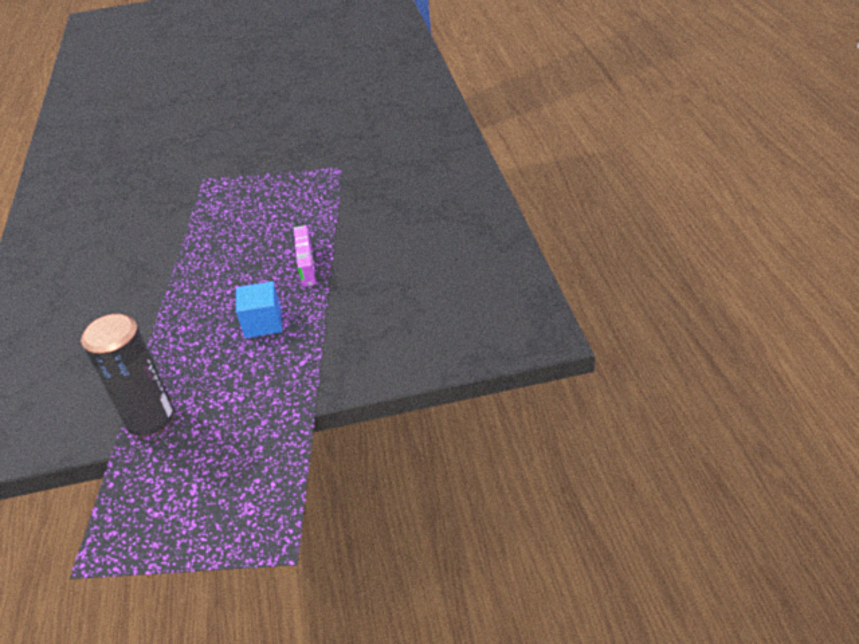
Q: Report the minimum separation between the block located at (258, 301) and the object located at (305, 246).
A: 0.04 metres
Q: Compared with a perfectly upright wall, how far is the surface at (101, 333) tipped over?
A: 90°
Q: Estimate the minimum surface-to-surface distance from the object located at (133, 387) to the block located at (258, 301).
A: 0.12 metres
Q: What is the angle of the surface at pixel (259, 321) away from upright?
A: 0°
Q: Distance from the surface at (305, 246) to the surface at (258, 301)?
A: 0.12 metres
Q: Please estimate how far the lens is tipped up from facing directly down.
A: 47°
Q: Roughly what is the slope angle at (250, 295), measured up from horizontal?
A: 0°
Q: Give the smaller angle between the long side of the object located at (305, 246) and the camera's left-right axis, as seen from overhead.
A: 80°
